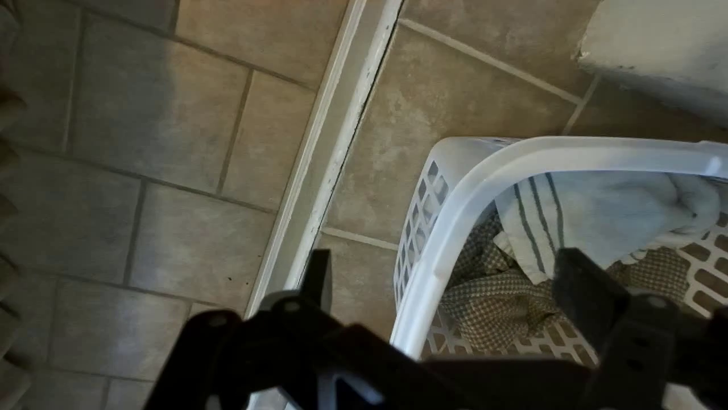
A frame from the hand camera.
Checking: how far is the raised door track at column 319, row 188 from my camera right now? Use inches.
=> 24.4 inches
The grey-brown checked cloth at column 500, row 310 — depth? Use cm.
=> 63.0 centimeters
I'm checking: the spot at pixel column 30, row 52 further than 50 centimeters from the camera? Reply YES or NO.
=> YES
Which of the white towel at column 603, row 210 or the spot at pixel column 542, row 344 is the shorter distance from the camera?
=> The white towel at column 603, row 210
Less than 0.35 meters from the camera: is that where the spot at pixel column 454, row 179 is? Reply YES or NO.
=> NO
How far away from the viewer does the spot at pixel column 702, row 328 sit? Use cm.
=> 11.1 centimeters
